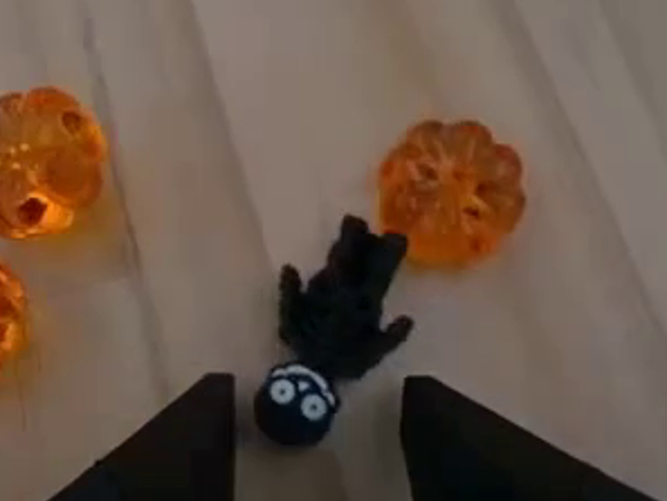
Depth reading at pixel column 68, row 412? (in m)
Answer:
0.106 m
How far off is pixel column 463, row 378 from pixel column 620, row 252? (in m)
Answer:
0.034 m
Is pixel column 28, row 443 nearer than 0.08 m to the camera or not? (yes/no)
Answer:
No
Work out how far pixel column 576, row 320 is from the camera's viewpoint. (in m)
Answer:
0.119 m
Say how far pixel column 576, row 320 is from pixel column 28, row 443. (in m)
Answer:
0.087 m
Tell me the distance from the camera to pixel column 12, row 486. (in m)
Answer:
0.102 m
